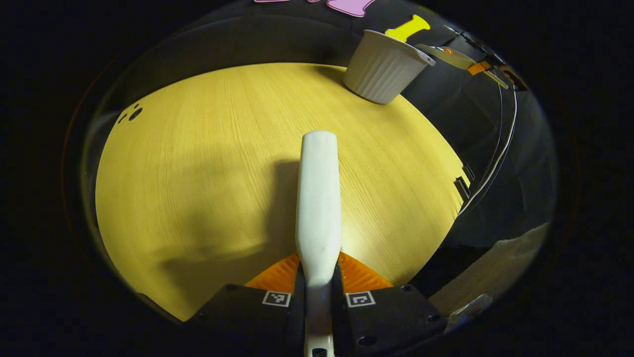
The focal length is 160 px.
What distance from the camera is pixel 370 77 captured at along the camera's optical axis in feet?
0.831

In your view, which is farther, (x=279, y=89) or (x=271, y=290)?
(x=279, y=89)

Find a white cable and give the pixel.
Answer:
(498, 160)

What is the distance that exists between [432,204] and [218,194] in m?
0.333

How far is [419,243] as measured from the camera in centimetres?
19.0

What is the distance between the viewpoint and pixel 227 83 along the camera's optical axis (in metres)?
0.231

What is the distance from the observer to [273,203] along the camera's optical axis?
165mm

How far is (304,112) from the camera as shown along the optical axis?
238 mm

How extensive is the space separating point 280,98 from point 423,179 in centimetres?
31.0

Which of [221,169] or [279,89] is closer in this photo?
[221,169]

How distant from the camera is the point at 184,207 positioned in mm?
132

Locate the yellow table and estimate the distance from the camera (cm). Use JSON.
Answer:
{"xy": [198, 163], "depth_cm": 15.7}

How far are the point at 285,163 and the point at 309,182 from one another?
0.083 meters

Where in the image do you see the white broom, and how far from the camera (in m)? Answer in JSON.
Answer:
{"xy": [319, 198], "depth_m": 0.112}

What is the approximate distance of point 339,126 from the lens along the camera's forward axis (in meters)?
0.243

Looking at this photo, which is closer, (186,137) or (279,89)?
(186,137)

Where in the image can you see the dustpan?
(448, 54)

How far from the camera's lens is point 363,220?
0.601 ft

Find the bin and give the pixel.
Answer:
(384, 67)

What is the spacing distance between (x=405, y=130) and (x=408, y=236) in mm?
259

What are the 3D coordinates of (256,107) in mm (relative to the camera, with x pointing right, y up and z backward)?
(-96, 135, -217)

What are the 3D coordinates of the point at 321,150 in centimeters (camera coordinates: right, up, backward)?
(0.4, 2.9, -12.9)
